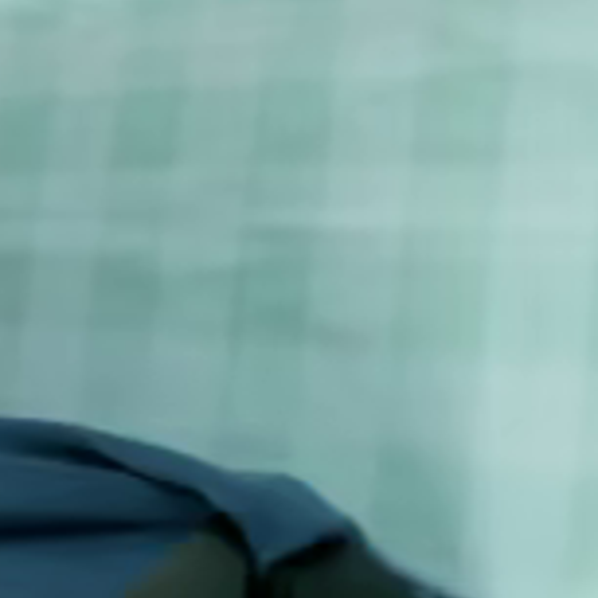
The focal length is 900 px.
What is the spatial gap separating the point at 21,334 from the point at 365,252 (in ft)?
0.631

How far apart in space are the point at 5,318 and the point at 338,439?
19.9 cm

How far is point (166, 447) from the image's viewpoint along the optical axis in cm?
42.8

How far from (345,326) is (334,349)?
0.012 meters

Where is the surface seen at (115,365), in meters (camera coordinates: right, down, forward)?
(-0.093, 0.034, 0.447)

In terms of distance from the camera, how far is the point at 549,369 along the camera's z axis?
0.372m

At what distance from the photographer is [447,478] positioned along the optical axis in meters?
0.379

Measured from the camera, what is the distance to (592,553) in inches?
13.95

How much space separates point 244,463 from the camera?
1.359 ft

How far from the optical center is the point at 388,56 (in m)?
0.419

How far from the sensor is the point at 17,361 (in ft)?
1.541

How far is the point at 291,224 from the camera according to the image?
1.393 ft

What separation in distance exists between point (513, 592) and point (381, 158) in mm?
196

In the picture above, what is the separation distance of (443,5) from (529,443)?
19.8 cm

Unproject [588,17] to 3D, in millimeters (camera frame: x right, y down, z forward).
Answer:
(121, -118, 390)

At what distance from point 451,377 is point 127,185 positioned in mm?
193

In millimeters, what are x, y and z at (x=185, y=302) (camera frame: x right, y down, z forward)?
(-56, 2, 438)

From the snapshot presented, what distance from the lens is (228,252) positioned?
1.424 ft
